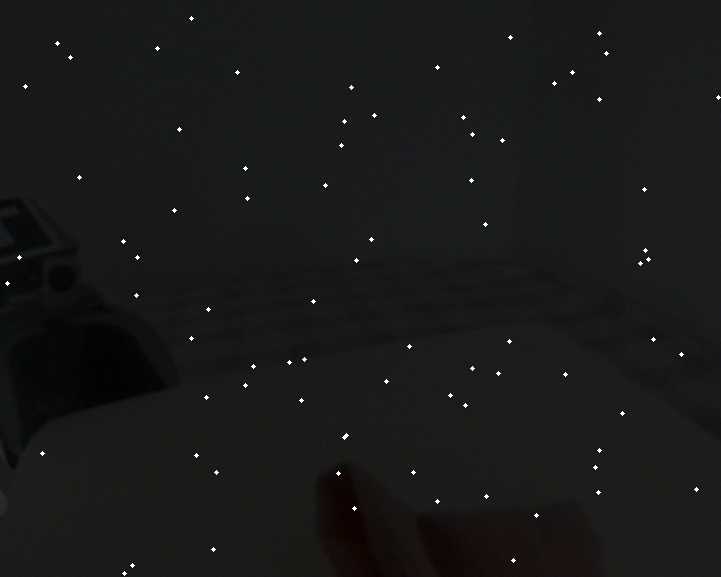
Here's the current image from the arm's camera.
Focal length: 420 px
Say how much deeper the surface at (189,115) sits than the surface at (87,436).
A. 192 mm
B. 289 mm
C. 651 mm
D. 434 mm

D. 434 mm

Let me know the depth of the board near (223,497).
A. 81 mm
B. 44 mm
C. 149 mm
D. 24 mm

C. 149 mm

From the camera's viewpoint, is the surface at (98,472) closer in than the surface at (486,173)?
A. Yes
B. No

A. Yes

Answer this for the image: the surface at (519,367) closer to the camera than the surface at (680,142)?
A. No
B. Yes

B. Yes

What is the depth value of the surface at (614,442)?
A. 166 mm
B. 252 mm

A. 166 mm

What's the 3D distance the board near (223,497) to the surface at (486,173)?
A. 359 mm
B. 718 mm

B. 718 mm

